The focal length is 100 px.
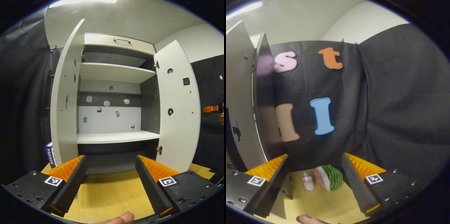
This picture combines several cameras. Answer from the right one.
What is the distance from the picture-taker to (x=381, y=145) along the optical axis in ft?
2.489

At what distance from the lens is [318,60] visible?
2.345ft

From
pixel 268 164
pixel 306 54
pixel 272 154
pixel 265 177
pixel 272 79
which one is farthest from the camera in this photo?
pixel 306 54

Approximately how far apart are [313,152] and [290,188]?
40.2 cm

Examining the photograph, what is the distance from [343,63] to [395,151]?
920 millimetres

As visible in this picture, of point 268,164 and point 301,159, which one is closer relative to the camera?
point 268,164

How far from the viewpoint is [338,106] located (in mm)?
780

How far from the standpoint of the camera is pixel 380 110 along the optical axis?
756 millimetres

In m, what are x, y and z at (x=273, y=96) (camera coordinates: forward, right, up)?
(0.580, -0.436, 0.130)

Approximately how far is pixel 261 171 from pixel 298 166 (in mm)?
832

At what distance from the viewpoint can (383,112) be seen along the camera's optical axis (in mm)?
740

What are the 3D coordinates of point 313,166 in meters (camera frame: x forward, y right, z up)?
(0.757, -0.195, -0.561)

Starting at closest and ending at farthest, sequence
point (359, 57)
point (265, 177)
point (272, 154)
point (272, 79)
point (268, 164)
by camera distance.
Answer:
point (265, 177) < point (268, 164) < point (272, 154) < point (272, 79) < point (359, 57)

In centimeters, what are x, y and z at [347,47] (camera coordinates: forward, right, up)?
(77.0, 12.9, 68.8)

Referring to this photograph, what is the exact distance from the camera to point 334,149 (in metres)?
0.798

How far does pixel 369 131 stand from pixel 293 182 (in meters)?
0.800

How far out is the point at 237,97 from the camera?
0.523 ft

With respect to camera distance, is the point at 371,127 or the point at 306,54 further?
the point at 371,127

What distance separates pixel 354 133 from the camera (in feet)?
2.776

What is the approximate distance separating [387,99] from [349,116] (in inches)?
13.20

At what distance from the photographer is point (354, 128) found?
0.833 meters

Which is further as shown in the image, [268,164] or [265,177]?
[268,164]

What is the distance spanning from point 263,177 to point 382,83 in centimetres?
85.6
